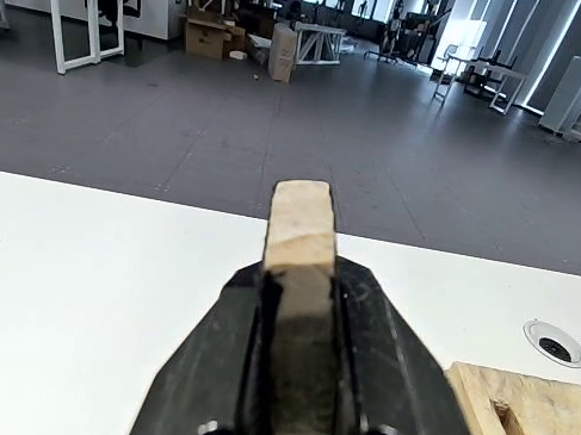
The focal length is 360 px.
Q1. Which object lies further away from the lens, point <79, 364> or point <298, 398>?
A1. Between point <79, 364> and point <298, 398>, the greater distance from the camera belongs to point <79, 364>.

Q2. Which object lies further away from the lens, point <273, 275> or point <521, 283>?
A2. Between point <273, 275> and point <521, 283>, the greater distance from the camera belongs to point <521, 283>.

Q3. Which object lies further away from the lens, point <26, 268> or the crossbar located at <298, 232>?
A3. Between point <26, 268> and the crossbar located at <298, 232>, the greater distance from the camera belongs to point <26, 268>.

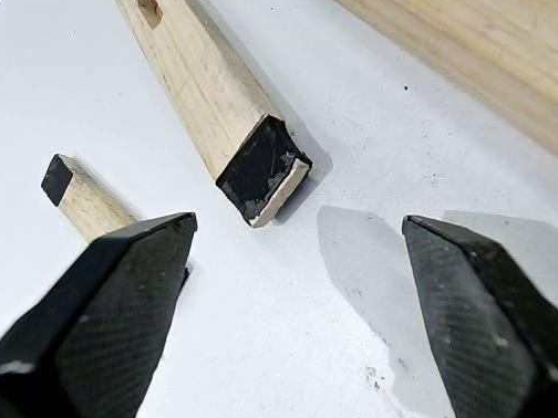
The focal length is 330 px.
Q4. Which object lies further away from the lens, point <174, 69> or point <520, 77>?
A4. Between point <174, 69> and point <520, 77>, the greater distance from the camera belongs to point <174, 69>.

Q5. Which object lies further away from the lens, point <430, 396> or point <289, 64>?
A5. Between point <430, 396> and point <289, 64>, the greater distance from the camera belongs to point <289, 64>.

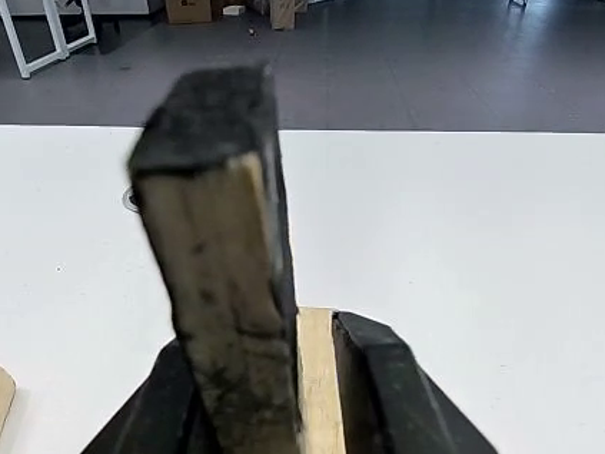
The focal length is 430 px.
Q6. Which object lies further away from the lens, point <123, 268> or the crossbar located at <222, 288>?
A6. Between point <123, 268> and the crossbar located at <222, 288>, the greater distance from the camera belongs to point <123, 268>.

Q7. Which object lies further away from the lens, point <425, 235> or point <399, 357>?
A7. Between point <425, 235> and point <399, 357>, the greater distance from the camera belongs to point <425, 235>.

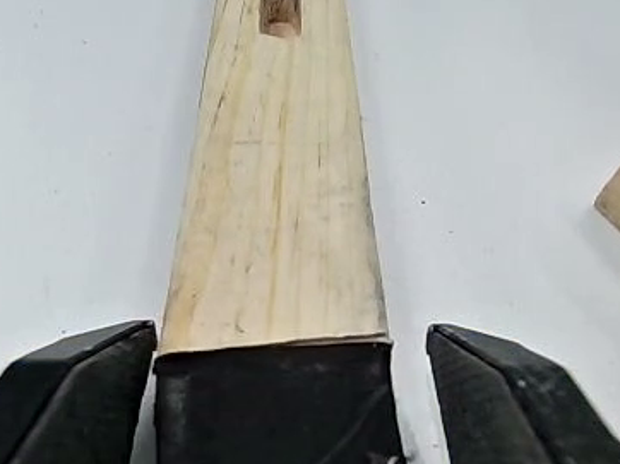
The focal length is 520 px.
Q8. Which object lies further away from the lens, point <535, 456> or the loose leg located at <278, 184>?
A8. Between point <535, 456> and the loose leg located at <278, 184>, the greater distance from the camera belongs to the loose leg located at <278, 184>.

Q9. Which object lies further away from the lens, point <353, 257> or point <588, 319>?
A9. Between point <353, 257> and point <588, 319>, the greater distance from the camera belongs to point <588, 319>.

